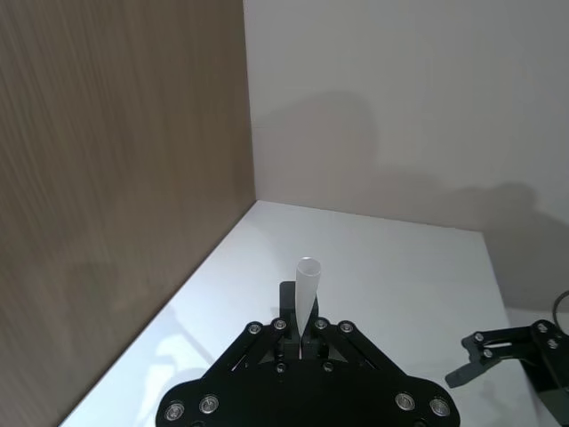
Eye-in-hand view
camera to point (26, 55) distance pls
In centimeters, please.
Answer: 29.5
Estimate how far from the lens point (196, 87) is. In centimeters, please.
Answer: 54.6
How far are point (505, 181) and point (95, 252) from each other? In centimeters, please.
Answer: 69.5
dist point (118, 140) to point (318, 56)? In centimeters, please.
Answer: 39.5
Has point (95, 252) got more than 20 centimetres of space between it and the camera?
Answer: Yes.
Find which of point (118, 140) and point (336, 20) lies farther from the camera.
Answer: point (336, 20)
